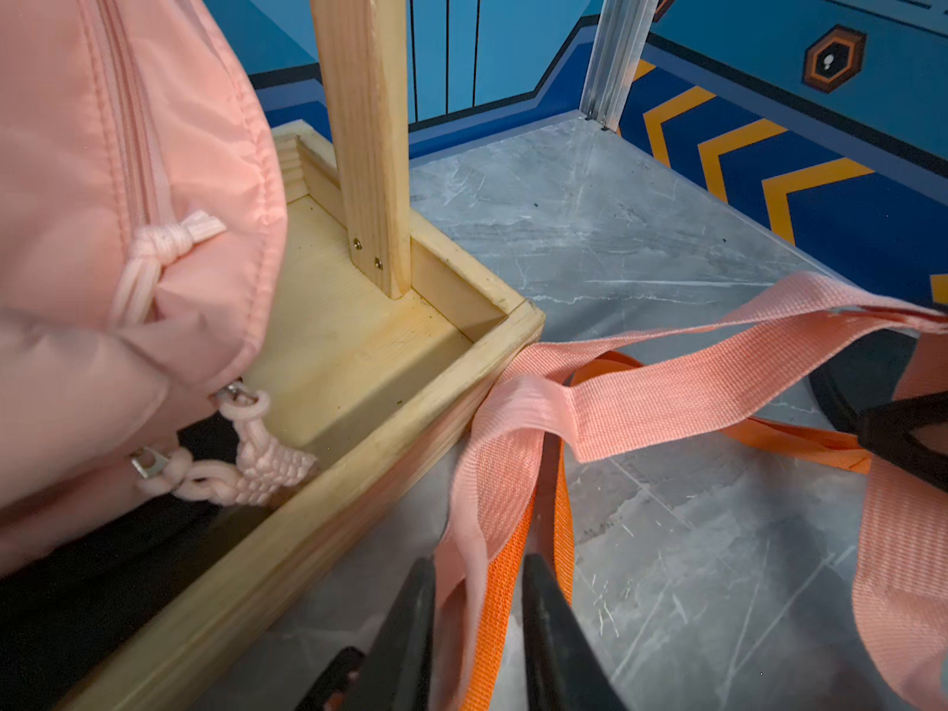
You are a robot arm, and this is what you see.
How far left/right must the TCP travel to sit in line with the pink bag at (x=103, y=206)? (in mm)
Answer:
Approximately 128 millimeters to the left.
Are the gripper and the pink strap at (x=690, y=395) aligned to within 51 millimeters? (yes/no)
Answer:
no
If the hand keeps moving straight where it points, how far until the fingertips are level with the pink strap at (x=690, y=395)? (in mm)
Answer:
93 millimeters.
